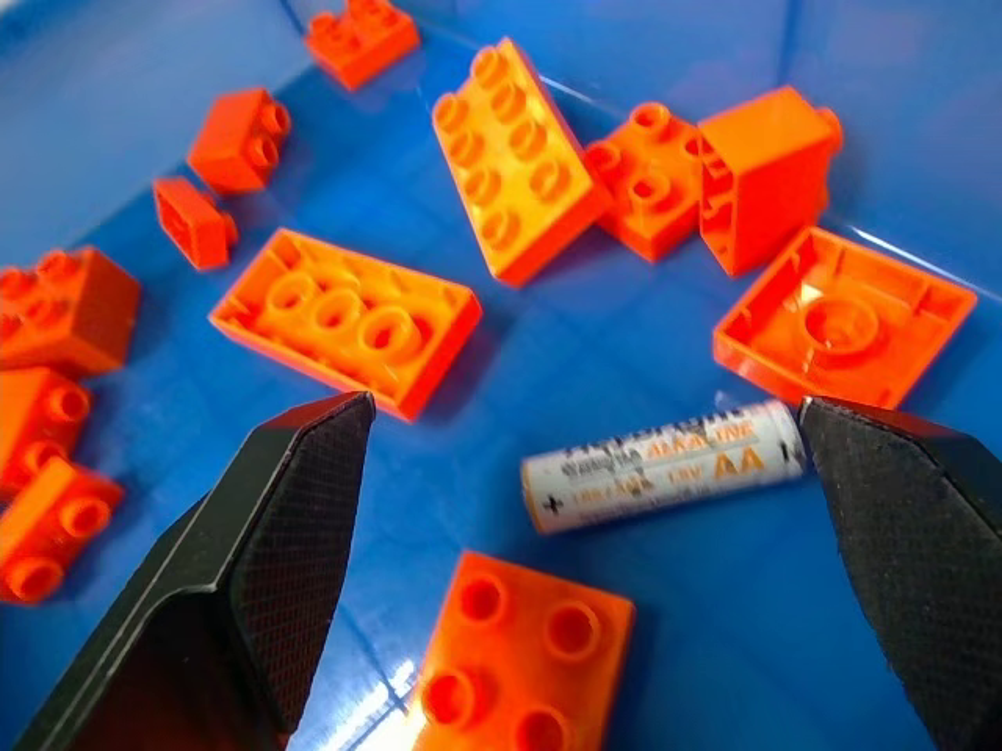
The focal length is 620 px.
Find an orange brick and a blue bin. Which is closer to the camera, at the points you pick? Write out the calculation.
Orange brick: pixel (529, 196), depth ≈ 14.1 cm
Blue bin: pixel (756, 653), depth ≈ 9.7 cm
Comparison: 9.7 < 14.1
Closer to the camera: blue bin
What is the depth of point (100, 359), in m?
0.17
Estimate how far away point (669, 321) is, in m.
0.13
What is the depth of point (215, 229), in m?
0.18
